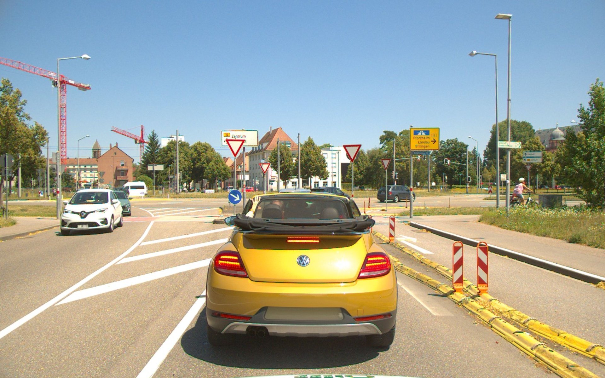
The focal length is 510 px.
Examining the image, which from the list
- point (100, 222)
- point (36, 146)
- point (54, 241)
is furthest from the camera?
point (36, 146)

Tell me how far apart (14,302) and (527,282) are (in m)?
7.86

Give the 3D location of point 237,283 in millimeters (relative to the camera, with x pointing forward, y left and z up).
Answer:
(4294, 591, -790)

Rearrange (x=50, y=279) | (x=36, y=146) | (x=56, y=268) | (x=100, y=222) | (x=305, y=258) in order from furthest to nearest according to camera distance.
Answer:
1. (x=36, y=146)
2. (x=100, y=222)
3. (x=56, y=268)
4. (x=50, y=279)
5. (x=305, y=258)

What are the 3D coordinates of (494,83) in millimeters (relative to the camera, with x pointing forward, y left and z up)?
(32929, -12128, 6353)

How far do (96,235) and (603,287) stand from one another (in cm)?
1573

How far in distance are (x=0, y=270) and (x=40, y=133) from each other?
2852 cm

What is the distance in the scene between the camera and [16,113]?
34.2 metres

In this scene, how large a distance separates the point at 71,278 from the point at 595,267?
30.8ft

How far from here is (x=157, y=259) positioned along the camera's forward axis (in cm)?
1110

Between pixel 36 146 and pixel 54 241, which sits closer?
pixel 54 241

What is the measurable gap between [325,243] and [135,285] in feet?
15.5

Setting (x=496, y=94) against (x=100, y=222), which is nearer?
(x=100, y=222)

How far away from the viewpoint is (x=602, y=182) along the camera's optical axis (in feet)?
80.4

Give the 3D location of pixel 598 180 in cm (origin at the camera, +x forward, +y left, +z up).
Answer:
(2427, -1389, 23)

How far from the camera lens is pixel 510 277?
8883 millimetres

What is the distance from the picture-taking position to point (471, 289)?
748 cm

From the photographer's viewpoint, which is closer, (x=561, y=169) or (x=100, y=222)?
(x=100, y=222)

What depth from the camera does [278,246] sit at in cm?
450

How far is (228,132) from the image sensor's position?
998 inches

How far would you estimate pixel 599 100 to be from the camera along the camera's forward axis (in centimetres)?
2343

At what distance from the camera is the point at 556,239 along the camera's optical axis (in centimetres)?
1375

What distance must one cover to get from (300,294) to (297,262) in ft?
0.89
